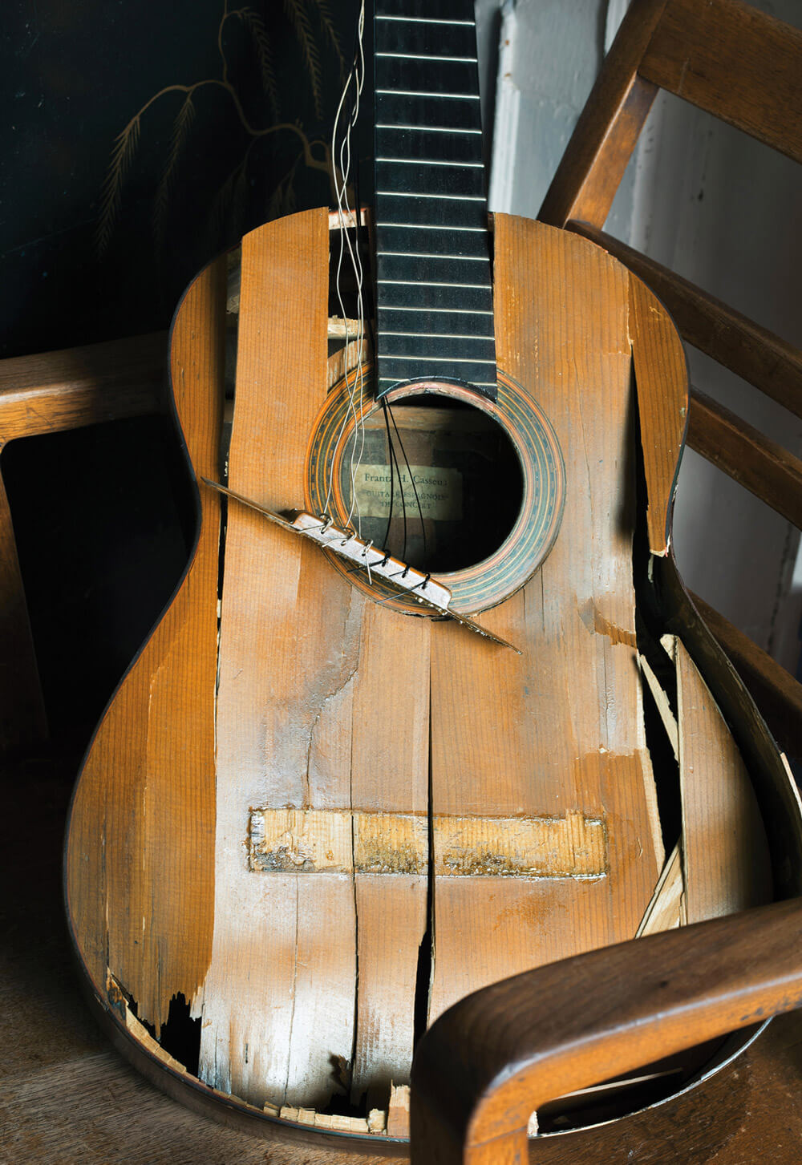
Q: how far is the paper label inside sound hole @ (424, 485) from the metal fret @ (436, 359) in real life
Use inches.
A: It comes to 3.0 inches.
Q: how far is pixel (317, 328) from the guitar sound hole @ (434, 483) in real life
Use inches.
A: It comes to 4.2 inches.
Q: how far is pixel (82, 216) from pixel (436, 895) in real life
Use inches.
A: It comes to 17.5 inches.
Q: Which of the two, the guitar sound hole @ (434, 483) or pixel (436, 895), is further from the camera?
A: The guitar sound hole @ (434, 483) is further away.
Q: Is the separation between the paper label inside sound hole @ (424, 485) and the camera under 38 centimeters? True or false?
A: false
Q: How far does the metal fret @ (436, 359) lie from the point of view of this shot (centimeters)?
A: About 65.1 centimeters.
